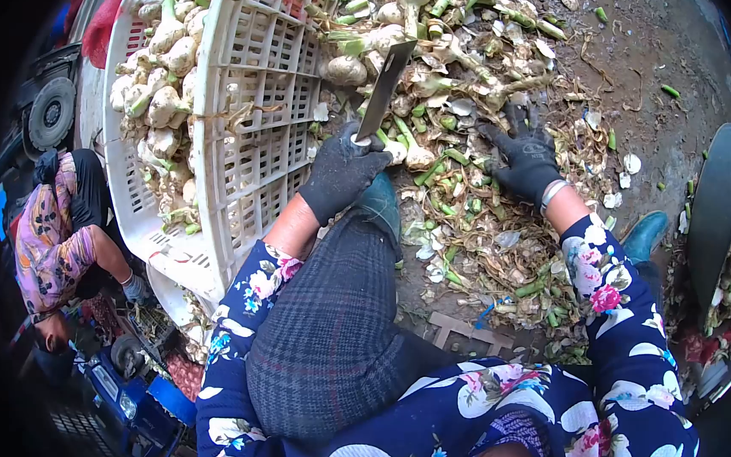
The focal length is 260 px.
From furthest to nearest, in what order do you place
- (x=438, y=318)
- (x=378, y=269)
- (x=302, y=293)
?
(x=438, y=318)
(x=378, y=269)
(x=302, y=293)

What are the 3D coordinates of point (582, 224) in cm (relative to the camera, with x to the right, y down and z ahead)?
(26.0, -0.8, 23.6)

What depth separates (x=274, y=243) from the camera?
276mm

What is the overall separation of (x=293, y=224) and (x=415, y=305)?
42.2cm

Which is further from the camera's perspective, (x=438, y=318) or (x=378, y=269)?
(x=438, y=318)

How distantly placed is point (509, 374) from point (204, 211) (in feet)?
1.159

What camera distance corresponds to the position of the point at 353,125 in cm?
28.9

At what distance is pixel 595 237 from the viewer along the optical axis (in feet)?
0.716

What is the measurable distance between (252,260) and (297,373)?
0.514 ft

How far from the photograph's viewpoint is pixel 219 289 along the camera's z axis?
0.295 m

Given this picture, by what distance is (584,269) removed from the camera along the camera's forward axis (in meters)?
0.226

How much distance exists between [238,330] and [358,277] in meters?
0.144

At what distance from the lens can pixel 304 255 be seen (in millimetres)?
304

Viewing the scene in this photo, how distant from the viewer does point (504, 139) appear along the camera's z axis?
329 mm

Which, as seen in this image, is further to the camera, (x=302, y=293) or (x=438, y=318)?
(x=438, y=318)

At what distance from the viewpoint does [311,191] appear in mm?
283

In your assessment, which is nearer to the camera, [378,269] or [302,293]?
[302,293]

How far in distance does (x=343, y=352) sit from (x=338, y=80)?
37.7cm

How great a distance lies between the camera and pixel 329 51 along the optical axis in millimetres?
350

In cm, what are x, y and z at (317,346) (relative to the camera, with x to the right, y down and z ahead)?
(-3.8, 8.7, 18.0)

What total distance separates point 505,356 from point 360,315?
2.092 feet

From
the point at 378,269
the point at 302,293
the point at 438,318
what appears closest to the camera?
the point at 302,293

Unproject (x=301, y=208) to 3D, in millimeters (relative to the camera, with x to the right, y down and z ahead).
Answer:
(-70, -22, 280)
